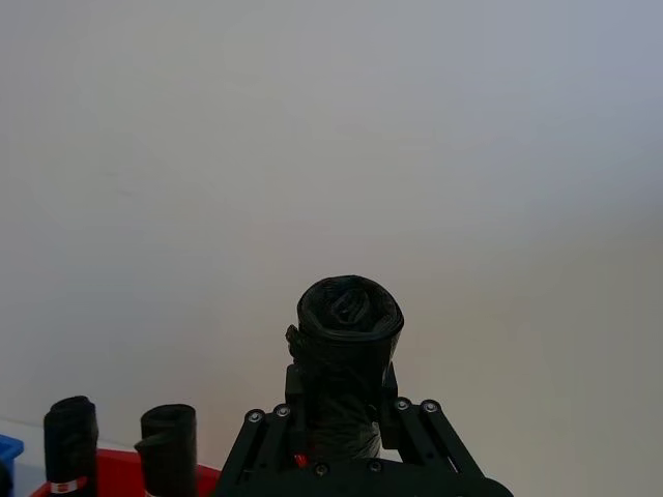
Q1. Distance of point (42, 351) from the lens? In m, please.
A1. Point (42, 351) sits about 0.565 meters away.

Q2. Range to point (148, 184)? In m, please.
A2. It's 0.496 meters away.

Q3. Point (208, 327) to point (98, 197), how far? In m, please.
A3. Roughly 0.216 meters.

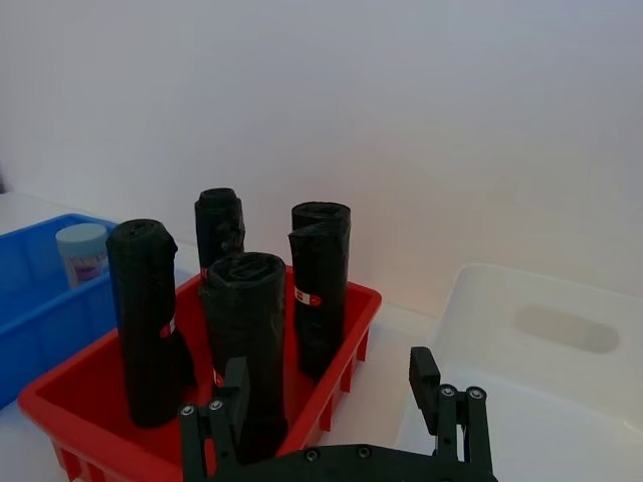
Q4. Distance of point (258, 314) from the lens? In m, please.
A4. Point (258, 314) sits about 0.216 meters away.

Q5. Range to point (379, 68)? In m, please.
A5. It's 0.394 meters away.

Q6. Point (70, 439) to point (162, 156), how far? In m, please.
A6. Roughly 0.424 meters.

